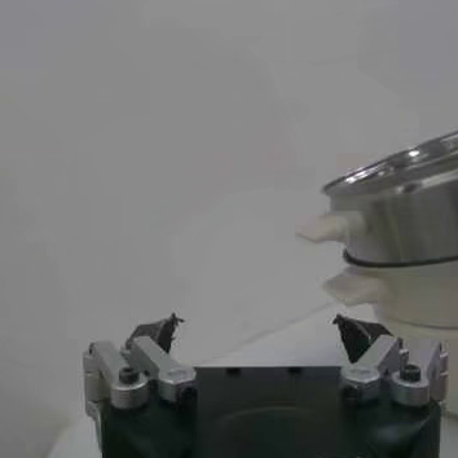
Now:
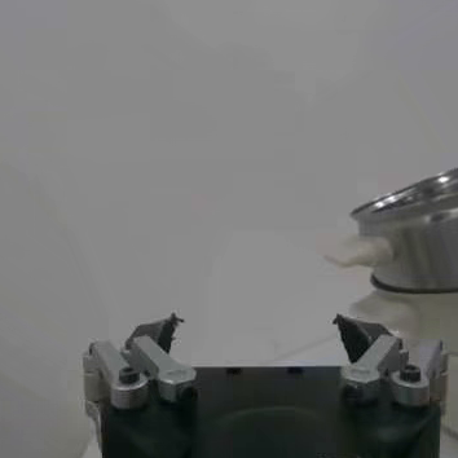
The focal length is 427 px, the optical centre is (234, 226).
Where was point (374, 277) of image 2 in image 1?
[346, 253]
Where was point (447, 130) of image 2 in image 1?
[413, 106]
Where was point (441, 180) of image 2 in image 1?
[411, 154]
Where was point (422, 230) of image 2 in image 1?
[394, 202]
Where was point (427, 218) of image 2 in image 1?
[399, 189]
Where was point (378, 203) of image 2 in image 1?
[349, 179]
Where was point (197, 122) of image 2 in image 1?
[161, 101]
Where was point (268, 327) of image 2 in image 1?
[241, 311]
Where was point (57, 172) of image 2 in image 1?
[13, 157]
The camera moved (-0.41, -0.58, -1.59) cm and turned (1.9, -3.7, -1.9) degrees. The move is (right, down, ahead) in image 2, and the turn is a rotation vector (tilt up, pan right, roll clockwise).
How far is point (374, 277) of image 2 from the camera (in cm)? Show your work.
In image 1: (346, 253)
Lens distortion: small
Corrected for the turn = (346, 253) rotated by (-1.9, 3.7, 1.9) degrees = (375, 272)
Parallax in y = 272 − 277 = -5 px, too small to triangulate
Estimated depth ≈ 38.6 cm
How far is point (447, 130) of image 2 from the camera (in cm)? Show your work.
In image 1: (413, 106)
Lens distortion: small
Corrected for the turn = (413, 106) rotated by (-1.9, 3.7, 1.9) degrees = (448, 124)
Parallax in y = 124 − 130 = -6 px, too small to triangulate
Estimated depth ≈ 75.7 cm
